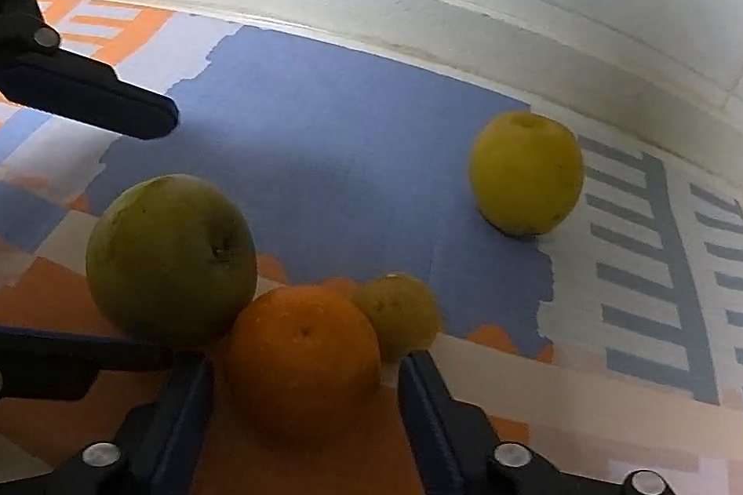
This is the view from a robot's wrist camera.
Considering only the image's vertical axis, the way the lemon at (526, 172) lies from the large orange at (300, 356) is up.
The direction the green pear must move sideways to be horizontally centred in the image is right.
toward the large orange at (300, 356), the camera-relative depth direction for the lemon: closer
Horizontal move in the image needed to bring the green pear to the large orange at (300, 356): right.
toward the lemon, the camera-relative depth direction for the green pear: farther
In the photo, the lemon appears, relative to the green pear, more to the right.
